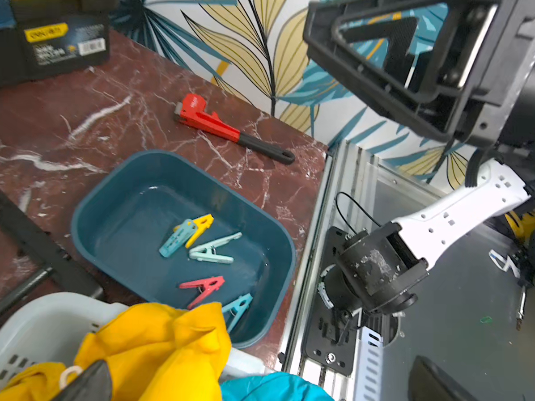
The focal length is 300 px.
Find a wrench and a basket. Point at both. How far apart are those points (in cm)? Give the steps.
Wrench: pixel (227, 129), depth ≈ 53.1 cm
Basket: pixel (36, 328), depth ≈ 23.9 cm
Gap across the image ≈ 24.3 cm
Depth gap = 53.1 − 23.9 = 29.2 cm
Total distance = √(gap across the image² + depth gap²) = √(24.3² + 29.2²) = 38.0 cm
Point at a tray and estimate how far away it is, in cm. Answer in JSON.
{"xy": [133, 211], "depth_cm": 40.7}
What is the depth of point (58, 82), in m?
0.479
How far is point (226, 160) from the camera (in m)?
0.512
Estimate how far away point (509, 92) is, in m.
0.131
